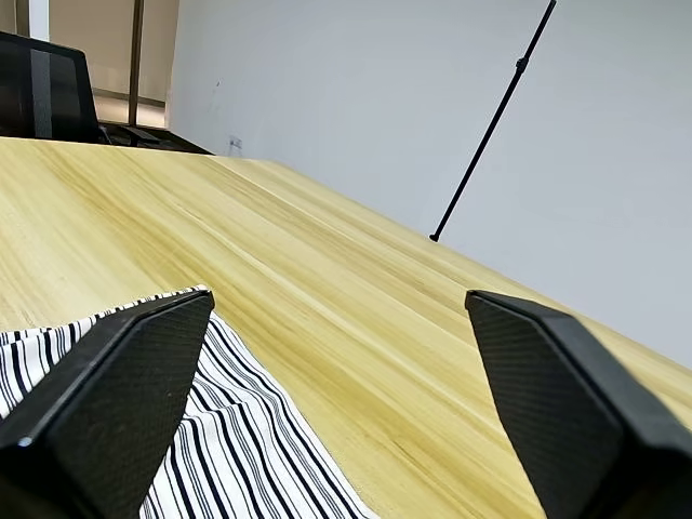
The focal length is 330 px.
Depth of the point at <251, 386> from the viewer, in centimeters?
It's roughly 28.1 cm from the lens.
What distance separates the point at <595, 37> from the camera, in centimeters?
Depth: 113.0 cm.
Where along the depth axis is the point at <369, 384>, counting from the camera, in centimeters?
32.7 cm from the camera.
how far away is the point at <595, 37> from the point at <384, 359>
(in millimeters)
approx 1464 mm
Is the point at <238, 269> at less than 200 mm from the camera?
nope
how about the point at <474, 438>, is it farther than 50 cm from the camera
nope
